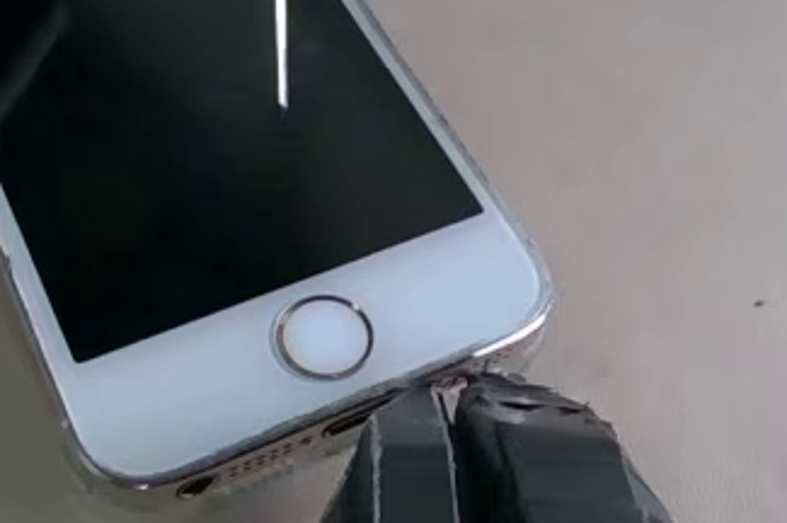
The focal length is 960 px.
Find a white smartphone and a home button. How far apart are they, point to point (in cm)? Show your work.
White smartphone: pixel (250, 231), depth ≈ 11.4 cm
Home button: pixel (325, 337), depth ≈ 10.9 cm
Gap in the image plane ≈ 1.6 cm
Depth gap = 11.4 - 10.9 = 0.5 cm
Distance = √(gap in the image plane² + depth gap²) = √(1.6² + 0.5²) = 1.7 cm
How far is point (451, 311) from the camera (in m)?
0.11
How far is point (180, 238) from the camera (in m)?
0.11
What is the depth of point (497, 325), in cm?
11.3
